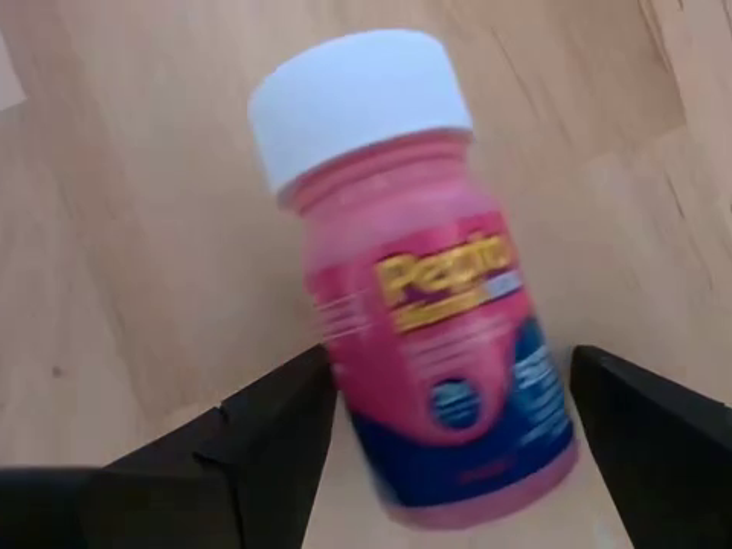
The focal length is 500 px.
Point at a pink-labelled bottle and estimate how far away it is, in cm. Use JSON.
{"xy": [359, 113], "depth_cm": 7.5}
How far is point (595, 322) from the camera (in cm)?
10.5
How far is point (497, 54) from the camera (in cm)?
10.6
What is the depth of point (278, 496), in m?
0.073
